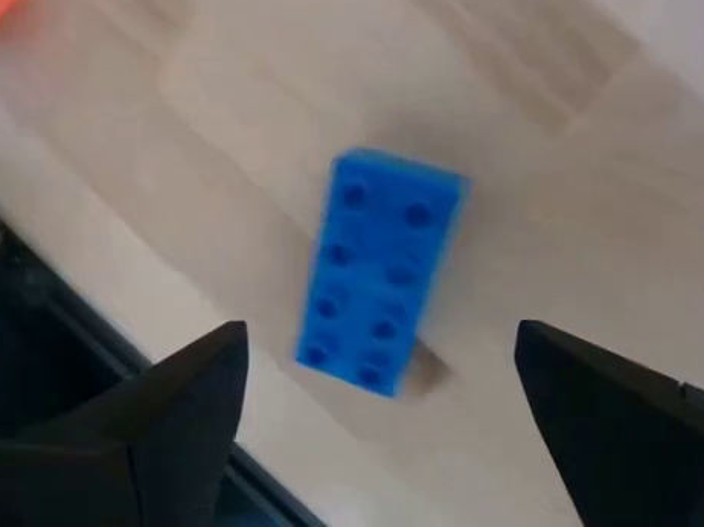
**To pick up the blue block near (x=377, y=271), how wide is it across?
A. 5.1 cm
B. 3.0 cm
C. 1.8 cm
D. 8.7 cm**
B

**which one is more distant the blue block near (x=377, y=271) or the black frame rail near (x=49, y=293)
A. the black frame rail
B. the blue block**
A

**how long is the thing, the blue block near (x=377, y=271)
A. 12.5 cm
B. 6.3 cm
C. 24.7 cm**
B

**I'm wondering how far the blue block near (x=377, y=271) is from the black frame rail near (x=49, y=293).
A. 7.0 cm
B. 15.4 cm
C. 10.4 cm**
B

